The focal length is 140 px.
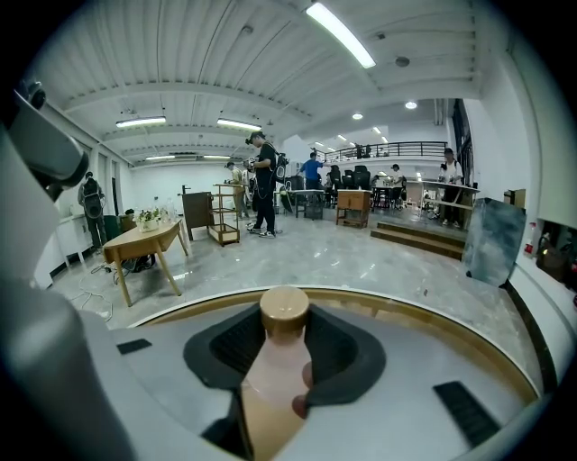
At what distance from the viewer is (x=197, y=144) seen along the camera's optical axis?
3.875 m

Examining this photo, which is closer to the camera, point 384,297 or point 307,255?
point 384,297

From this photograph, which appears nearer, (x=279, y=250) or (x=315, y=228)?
(x=279, y=250)

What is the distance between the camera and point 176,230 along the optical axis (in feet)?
3.256

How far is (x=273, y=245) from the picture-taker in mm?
1703

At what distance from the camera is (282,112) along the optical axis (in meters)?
2.576

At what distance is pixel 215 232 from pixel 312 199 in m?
2.460

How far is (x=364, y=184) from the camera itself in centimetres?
282.7

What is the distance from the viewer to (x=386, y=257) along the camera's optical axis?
50.04 inches

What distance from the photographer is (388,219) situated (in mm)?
2258

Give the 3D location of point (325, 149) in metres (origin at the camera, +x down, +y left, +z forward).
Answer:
(-3.757, -1.642, 5.217)

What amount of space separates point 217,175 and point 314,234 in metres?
4.659

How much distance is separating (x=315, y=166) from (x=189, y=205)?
10.356ft

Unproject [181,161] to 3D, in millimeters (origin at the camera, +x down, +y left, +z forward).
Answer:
(-2825, 4053, 4042)

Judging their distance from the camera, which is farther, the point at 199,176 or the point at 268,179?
the point at 199,176

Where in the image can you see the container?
(272, 383)

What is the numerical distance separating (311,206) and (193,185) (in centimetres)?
451.1

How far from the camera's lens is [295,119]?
9.476 ft
